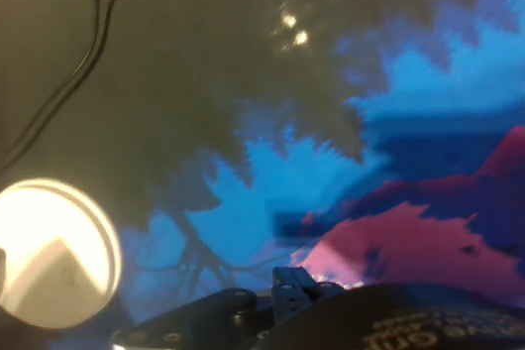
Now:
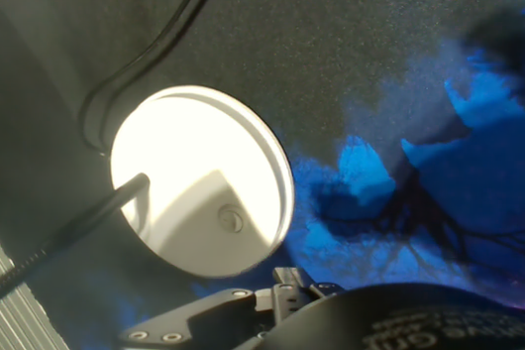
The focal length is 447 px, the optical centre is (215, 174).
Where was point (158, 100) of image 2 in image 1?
[14, 191]
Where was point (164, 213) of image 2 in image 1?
[18, 278]
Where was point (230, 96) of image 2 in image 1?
[69, 185]
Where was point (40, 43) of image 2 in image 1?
out of view
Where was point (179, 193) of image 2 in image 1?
[31, 261]
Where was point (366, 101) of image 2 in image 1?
[160, 185]
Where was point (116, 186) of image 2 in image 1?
out of view
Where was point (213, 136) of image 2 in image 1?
[56, 214]
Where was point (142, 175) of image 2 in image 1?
out of view
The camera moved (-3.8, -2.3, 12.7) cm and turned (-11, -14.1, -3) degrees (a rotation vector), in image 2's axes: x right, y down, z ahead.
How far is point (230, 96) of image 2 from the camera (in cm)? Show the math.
Match in image 1: (69, 185)
Lens distortion: small
With the camera's turn undone = (69, 185) rotated by (11, 14.1, 3) degrees = (185, 95)
Shift in x = 185 - 230 = -45 px
Pixels from centre = 185 - 215 = -30 px
Depth = (focal length * move right - pixels from centre * move ahead) / shift = (447 * (-3.8) - (-30) * 12.7) / (-45) = (-1698.6 - (-381)) / (-45) = -1317.6 / (-45) = 29.3 cm
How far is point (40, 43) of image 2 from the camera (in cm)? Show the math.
Match in image 1: out of view, so can't triangulate
Estimated depth: about 36.0 cm
